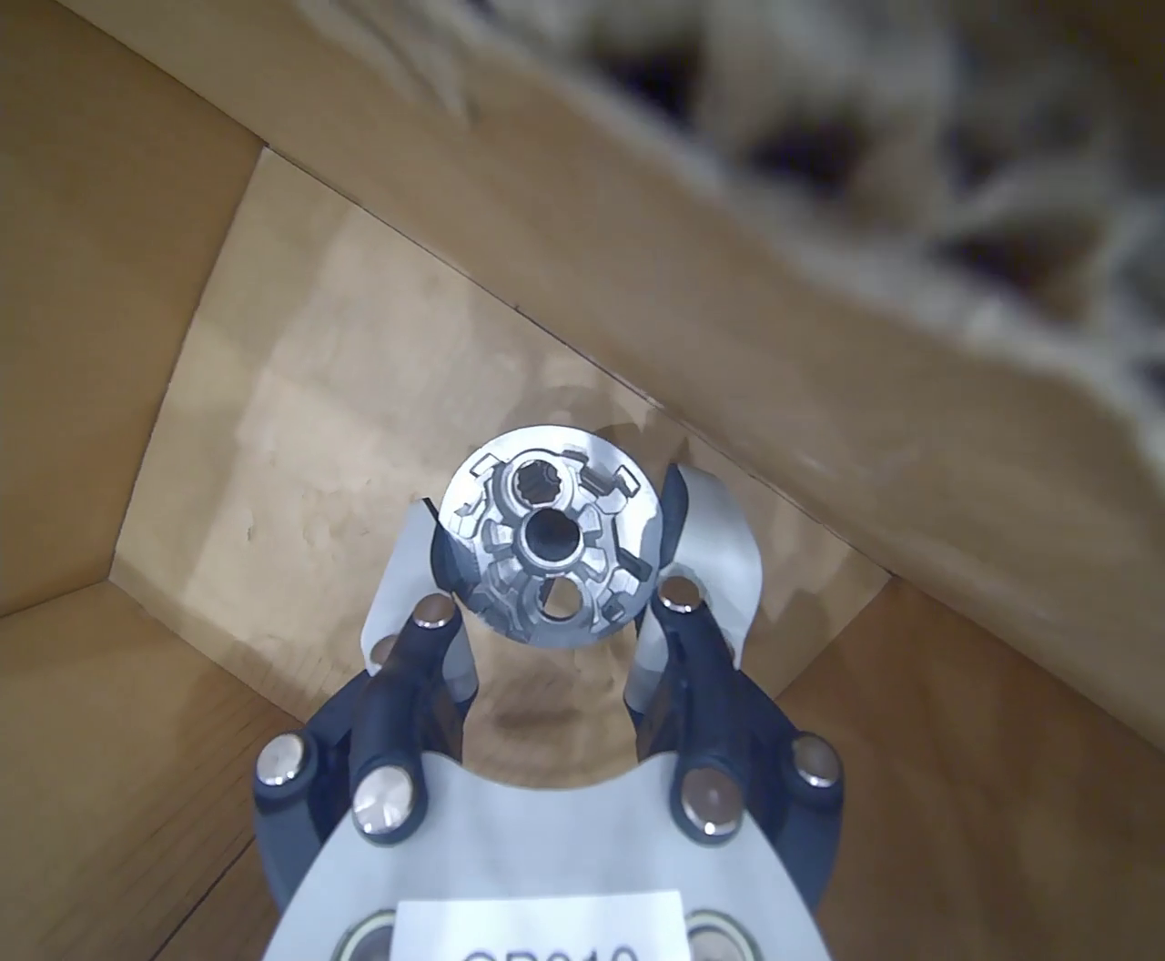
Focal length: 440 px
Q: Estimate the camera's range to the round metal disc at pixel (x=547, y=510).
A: That's 11 cm.
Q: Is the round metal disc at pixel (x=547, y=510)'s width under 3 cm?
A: no
